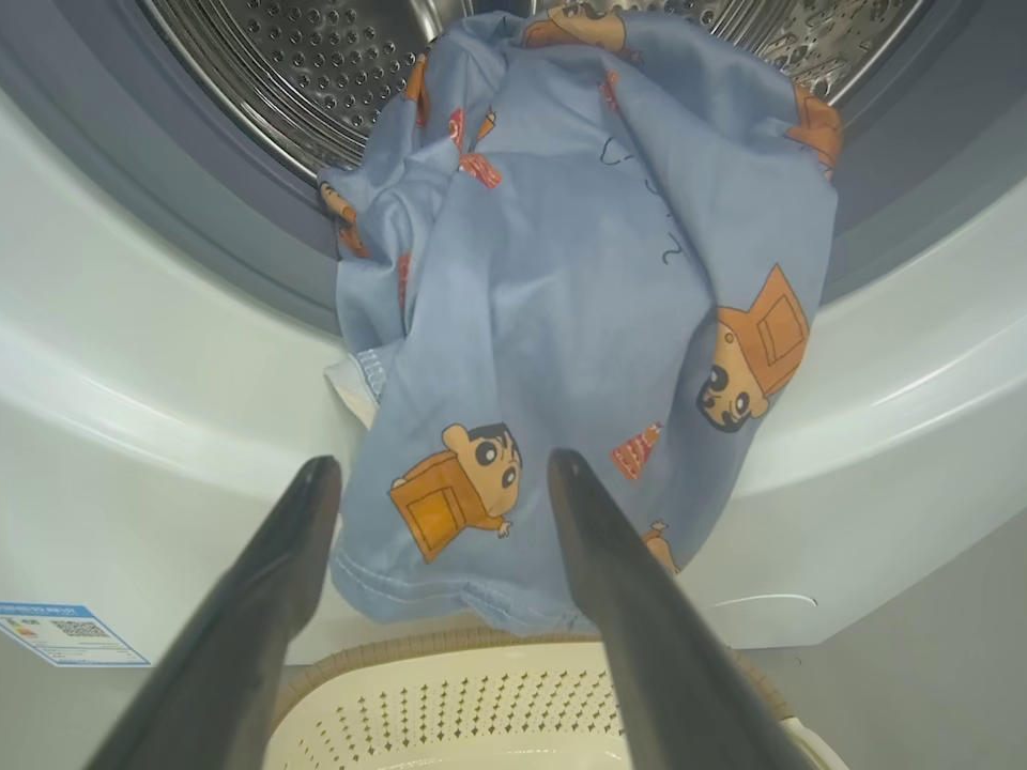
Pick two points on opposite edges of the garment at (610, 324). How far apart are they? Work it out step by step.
Physical size: about 15.4 cm
Opposite edges: (338, 301), (806, 342)
Size in the image = sqrt((806 - 338)^2 + (342 - 301)^2) = 470 px
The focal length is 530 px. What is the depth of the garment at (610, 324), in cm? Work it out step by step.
Distance from the camera = focal length * physical size / size in the image = 530 * 15.4 / 470 = 17.4 cm
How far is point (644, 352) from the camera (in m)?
0.160
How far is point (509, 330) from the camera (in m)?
0.151
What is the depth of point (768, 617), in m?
0.360
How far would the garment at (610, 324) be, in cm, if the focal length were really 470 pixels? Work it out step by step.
Distance from the camera = focal length * physical size / size in the image = 470 * 15.4 / 470 = 15.4 cm
